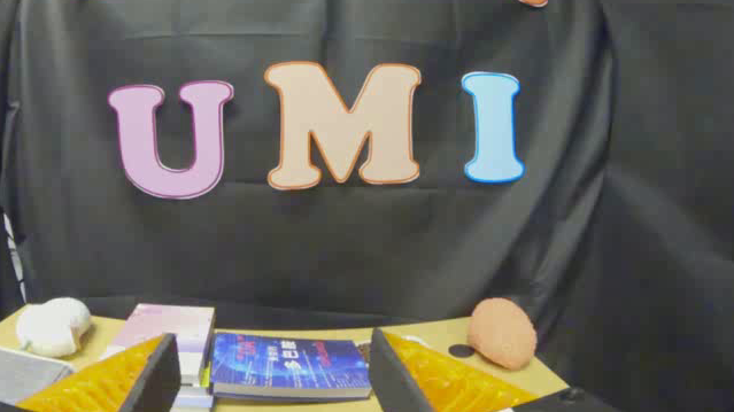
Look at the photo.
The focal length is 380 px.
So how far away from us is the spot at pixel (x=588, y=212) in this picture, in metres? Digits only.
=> 0.966
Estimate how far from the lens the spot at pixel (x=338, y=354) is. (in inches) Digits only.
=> 23.4
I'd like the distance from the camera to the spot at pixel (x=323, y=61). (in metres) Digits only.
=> 0.752
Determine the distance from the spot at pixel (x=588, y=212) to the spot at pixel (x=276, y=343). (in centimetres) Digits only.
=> 91.8
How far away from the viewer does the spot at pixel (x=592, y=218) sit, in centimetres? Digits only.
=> 98.3
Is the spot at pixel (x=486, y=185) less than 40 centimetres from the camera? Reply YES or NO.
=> NO.
